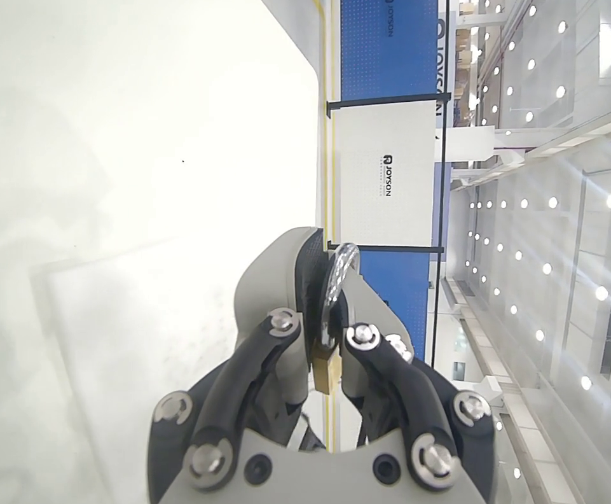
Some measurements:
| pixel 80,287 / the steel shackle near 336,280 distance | 17.1 cm |
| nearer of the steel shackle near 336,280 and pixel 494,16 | The steel shackle near 336,280 |
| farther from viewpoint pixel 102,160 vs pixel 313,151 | Pixel 313,151 |
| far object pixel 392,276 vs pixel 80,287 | Pixel 392,276 |
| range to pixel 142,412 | 24.7 cm |
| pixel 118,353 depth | 22.3 cm |
